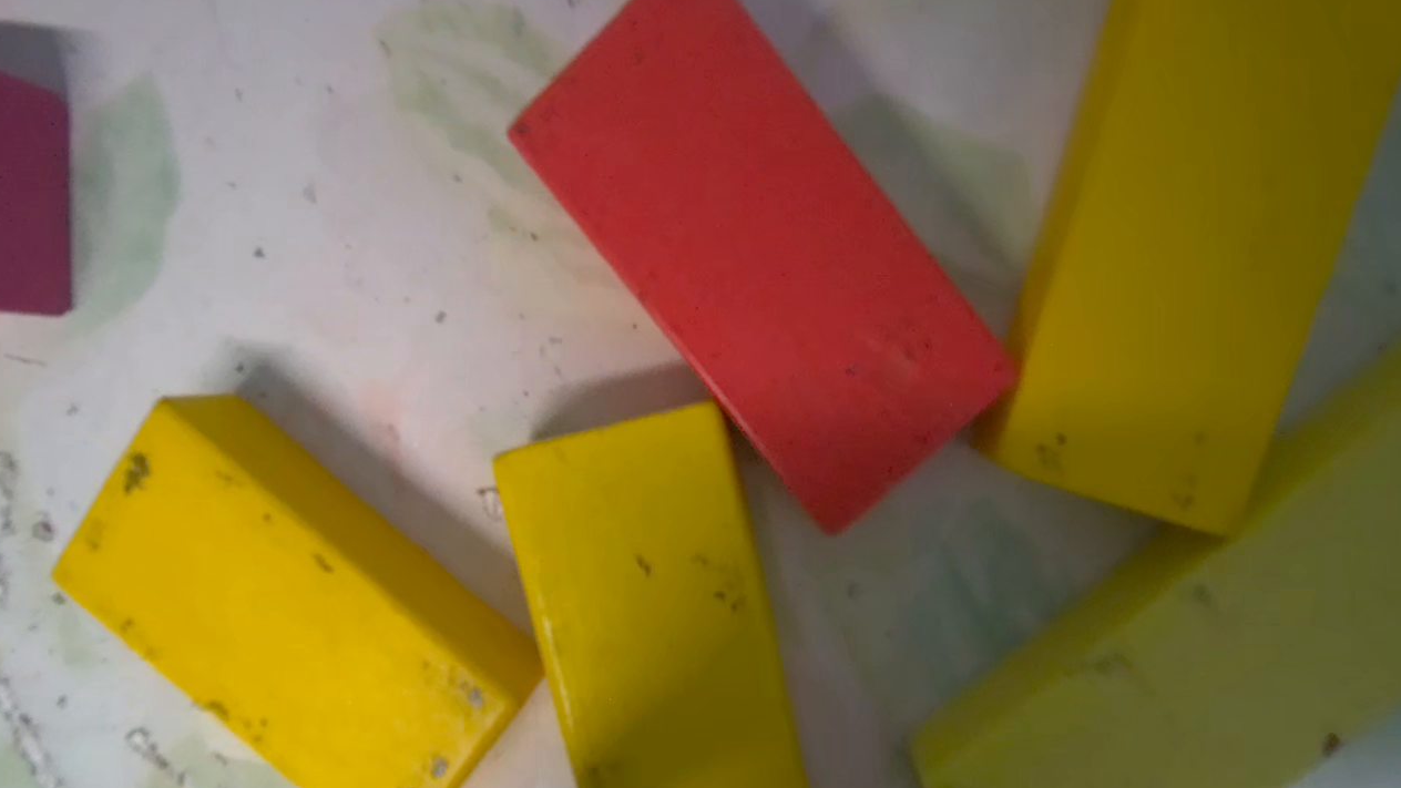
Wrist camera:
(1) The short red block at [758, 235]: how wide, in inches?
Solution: About 1.1 in
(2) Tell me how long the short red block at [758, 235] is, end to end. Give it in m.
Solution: About 0.059 m
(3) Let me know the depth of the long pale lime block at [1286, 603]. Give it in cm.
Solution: About 8.9 cm
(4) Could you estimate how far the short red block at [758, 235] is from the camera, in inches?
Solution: About 3.4 in
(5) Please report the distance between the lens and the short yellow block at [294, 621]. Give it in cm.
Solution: About 9.8 cm
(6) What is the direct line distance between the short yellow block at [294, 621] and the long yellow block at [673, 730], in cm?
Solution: About 5.1 cm
